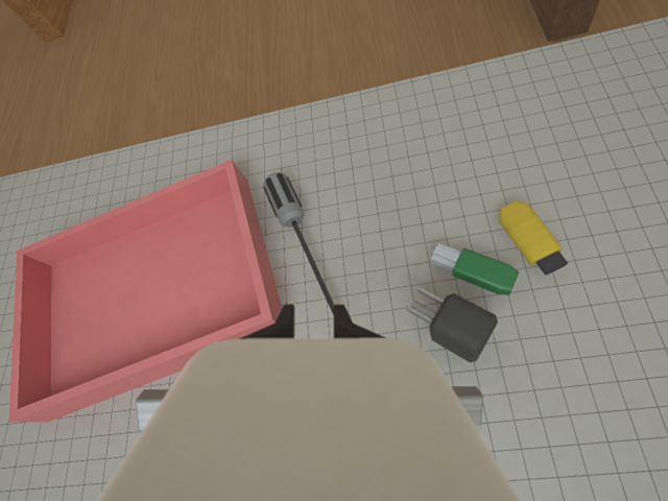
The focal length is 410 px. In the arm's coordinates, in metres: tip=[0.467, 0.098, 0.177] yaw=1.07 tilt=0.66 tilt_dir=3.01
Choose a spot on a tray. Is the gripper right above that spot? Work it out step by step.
Tray: at (137, 294)
Going straight down, the gripper lands at: (353, 354)
Gap right in the picture ~ -0.158 m
Gap up in the picture ~ 0.050 m
Picture right, in the arm's axes = (cos(yaw), sin(yaw)) = (cos(1.07), sin(1.07)) = (0.480, 0.877)
Picture up, in the arm's axes = (-sin(yaw), cos(yaw)) = (-0.877, 0.480)
Move = gap right * picture right + gap up * picture up = -0.158 * (0.480, 0.877) + 0.050 * (-0.877, 0.480) = (-0.120, -0.115) m
New position = tip + move = (0.467, 0.098) + (-0.120, -0.115) = (0.347, -0.017) m
Distance to move = sqrt((-0.120)**2 + (-0.115)**2) = 0.166 m
Lined up (within 0.02 m)? 0.166 >= 0.02, so no
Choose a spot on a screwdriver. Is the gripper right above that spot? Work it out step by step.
Screwdriver: at (291, 217)
Going straight down, the gripper lands at: (353, 354)
Gap right in the picture ~ -0.037 m
Gap up in the picture ~ 0.092 m
Picture right, in the arm's axes = (cos(yaw), sin(yaw)) = (cos(1.07), sin(1.07)) = (0.480, 0.877)
Picture up, in the arm's axes = (-sin(yaw), cos(yaw)) = (-0.877, 0.480)
Move = gap right * picture right + gap up * picture up = -0.037 * (0.480, 0.877) + 0.092 * (-0.877, 0.480) = (-0.098, 0.012) m
New position = tip + move = (0.467, 0.098) + (-0.098, 0.012) = (0.369, 0.110) m
Distance to move = sqrt((-0.098)**2 + 0.012**2) = 0.099 m
Lined up (within 0.02 m)? 0.099 >= 0.02, so no
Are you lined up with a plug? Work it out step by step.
Plug: at (476, 268)
Going straight down, the gripper lands at: (353, 354)
Gap right in the picture ~ 0.077 m
Gap up in the picture ~ 0.044 m
Picture right, in the arm's axes = (cos(yaw), sin(yaw)) = (cos(1.07), sin(1.07)) = (0.480, 0.877)
Picture up, in the arm's axes = (-sin(yaw), cos(yaw)) = (-0.877, 0.480)
Move = gap right * picture right + gap up * picture up = 0.077 * (0.480, 0.877) + 0.044 * (-0.877, 0.480) = (-0.002, 0.089) m
New position = tip + move = (0.467, 0.098) + (-0.002, 0.089) = (0.465, 0.187) m
Distance to move = sqrt((-0.002)**2 + 0.089**2) = 0.089 m
Lined up (within 0.02 m)? 0.089 >= 0.02, so no
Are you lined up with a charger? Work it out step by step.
Charger: at (457, 324)
Going straight down, the gripper lands at: (353, 354)
Gap right in the picture ~ 0.061 m
Gap up in the picture ~ 0.007 m
Picture right, in the arm's axes = (cos(yaw), sin(yaw)) = (cos(1.07), sin(1.07)) = (0.480, 0.877)
Picture up, in the arm's axes = (-sin(yaw), cos(yaw)) = (-0.877, 0.480)
Move = gap right * picture right + gap up * picture up = 0.061 * (0.480, 0.877) + 0.007 * (-0.877, 0.480) = (0.023, 0.057) m
New position = tip + move = (0.467, 0.098) + (0.023, 0.057) = (0.490, 0.155) m
Distance to move = sqrt(0.023**2 + 0.057**2) = 0.061 m
Lined up (within 0.02 m)? 0.061 >= 0.02, so no
